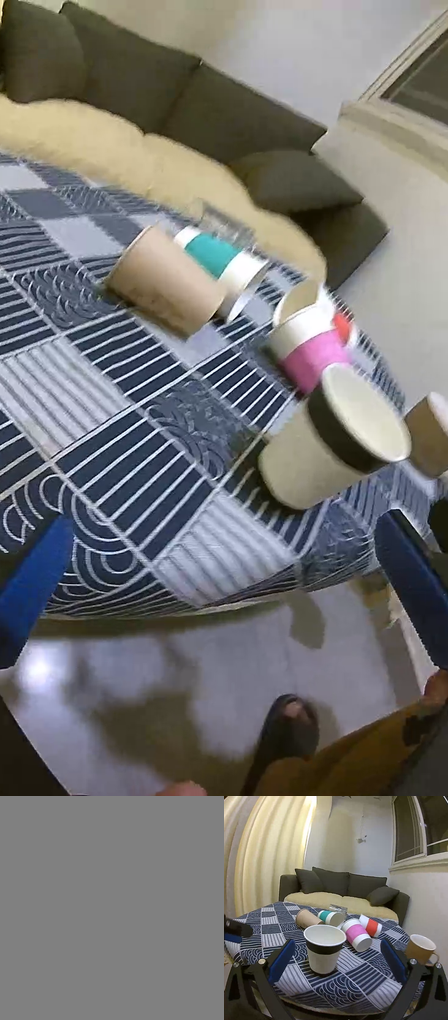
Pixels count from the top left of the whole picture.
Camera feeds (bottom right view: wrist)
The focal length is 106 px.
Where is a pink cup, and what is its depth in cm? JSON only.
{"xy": [357, 934], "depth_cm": 28.8}
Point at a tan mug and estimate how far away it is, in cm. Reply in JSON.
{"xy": [420, 949], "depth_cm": 20.5}
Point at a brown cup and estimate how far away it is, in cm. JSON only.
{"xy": [307, 920], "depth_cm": 34.5}
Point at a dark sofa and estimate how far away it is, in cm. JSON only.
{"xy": [338, 885], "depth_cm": 140.1}
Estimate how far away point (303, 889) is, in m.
1.125
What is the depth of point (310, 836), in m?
1.445
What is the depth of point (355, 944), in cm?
27.8
